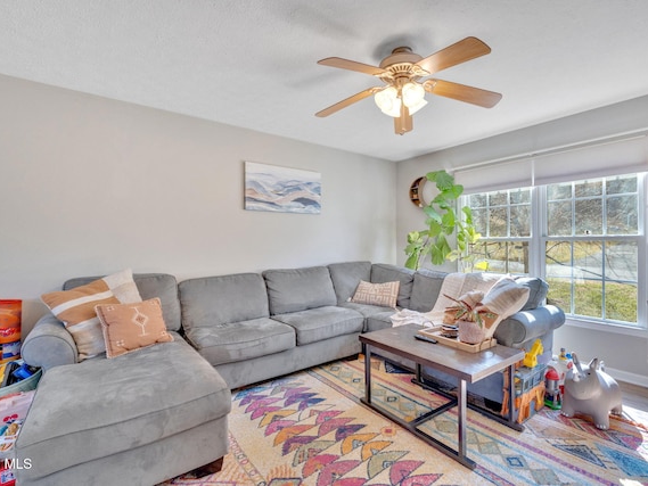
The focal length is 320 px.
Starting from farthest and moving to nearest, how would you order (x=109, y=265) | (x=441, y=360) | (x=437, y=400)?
(x=109, y=265) → (x=437, y=400) → (x=441, y=360)

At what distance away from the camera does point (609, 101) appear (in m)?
2.63

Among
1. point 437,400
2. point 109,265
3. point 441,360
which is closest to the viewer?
point 441,360

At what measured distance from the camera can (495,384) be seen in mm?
2059

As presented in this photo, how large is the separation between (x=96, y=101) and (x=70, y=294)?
1549mm

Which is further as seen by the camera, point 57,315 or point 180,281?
point 180,281

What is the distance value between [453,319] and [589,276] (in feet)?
5.86

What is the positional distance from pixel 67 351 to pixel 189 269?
4.18 ft

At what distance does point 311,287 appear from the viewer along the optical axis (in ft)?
11.3

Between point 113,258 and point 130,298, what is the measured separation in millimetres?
549

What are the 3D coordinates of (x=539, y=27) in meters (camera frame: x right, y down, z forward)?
(1.18, -1.18, 1.71)

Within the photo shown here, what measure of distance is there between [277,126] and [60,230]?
79.9 inches

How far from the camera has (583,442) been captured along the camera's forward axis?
1780 mm

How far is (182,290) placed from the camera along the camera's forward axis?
284 cm

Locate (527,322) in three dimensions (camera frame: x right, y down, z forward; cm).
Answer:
(140, 54, 213)

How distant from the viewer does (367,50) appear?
6.39 feet

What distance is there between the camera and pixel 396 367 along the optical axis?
9.53ft

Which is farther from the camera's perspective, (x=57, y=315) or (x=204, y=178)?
(x=204, y=178)

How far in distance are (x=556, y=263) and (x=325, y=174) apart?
105 inches

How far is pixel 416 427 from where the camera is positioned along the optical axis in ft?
6.39

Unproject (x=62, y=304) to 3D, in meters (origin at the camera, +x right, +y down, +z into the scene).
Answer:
(-1.67, 0.39, 2.11)

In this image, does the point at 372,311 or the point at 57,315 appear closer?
the point at 57,315

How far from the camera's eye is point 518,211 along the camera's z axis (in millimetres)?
3394
